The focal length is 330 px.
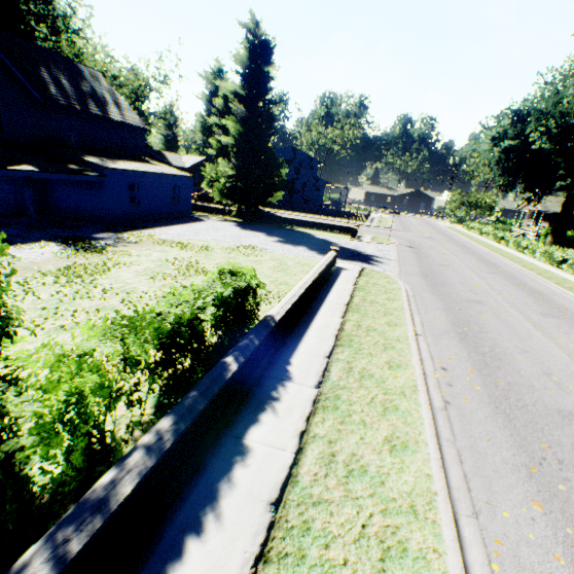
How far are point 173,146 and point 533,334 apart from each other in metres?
78.4

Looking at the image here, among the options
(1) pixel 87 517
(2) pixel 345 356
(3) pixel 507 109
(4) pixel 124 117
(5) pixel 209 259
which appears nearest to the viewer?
(1) pixel 87 517

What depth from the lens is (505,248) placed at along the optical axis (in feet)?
115

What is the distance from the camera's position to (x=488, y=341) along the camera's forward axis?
32.8 feet

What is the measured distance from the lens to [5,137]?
19661 millimetres

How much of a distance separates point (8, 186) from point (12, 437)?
75.7ft

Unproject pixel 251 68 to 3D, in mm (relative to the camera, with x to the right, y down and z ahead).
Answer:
(-2898, -17845, 27528)

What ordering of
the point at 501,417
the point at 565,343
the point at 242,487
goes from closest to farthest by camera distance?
the point at 242,487, the point at 501,417, the point at 565,343

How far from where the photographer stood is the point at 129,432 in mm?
4437

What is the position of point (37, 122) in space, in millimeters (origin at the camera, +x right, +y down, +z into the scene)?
(-15769, -10349, 21256)

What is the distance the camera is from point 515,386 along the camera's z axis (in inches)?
297

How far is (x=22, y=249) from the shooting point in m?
13.6

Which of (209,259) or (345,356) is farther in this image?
(209,259)

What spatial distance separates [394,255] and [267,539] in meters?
21.2

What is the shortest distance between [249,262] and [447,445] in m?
12.1

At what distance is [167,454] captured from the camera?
3.82 meters

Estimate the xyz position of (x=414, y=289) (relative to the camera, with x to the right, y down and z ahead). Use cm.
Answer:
(573, 13, 1482)

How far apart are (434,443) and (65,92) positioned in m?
30.5

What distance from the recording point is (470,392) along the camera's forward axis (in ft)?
23.3

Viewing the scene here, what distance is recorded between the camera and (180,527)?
11.7 ft

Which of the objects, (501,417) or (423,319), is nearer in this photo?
(501,417)

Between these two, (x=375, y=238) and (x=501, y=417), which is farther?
(x=375, y=238)

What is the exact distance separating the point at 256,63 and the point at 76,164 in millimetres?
16246
